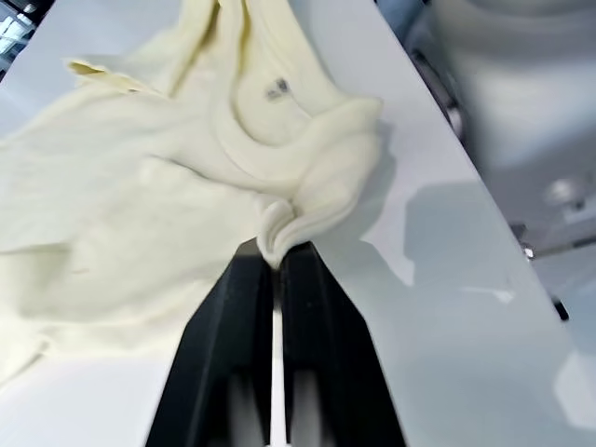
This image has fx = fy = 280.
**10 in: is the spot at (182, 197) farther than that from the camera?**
No

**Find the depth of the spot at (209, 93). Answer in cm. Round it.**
19 cm

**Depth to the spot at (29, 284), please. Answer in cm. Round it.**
19 cm

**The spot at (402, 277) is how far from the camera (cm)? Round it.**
11 cm

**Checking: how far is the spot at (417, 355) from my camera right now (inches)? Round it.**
4 in

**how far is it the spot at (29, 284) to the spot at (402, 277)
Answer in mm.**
239 mm

